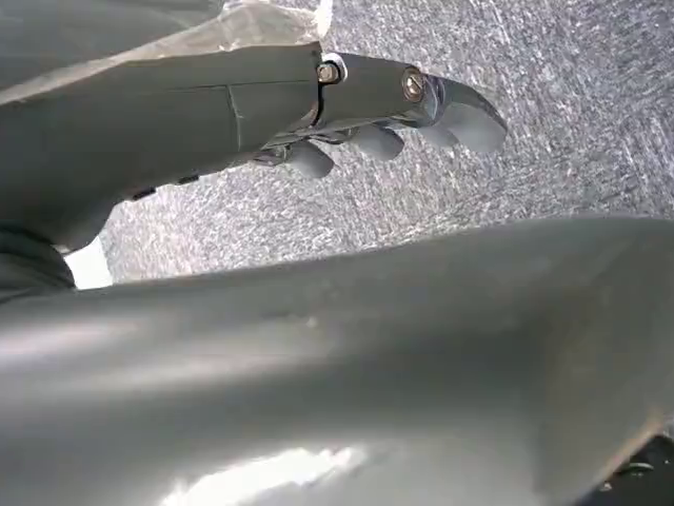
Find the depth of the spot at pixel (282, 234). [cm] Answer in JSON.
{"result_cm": 95.4}
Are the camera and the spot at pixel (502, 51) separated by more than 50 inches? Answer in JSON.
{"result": false}
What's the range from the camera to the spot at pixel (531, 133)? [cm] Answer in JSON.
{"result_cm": 57.1}
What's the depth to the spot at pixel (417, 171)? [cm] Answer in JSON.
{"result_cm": 70.5}
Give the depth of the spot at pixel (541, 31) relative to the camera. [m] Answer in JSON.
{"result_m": 0.542}
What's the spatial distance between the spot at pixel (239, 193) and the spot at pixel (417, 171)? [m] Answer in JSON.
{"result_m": 0.471}
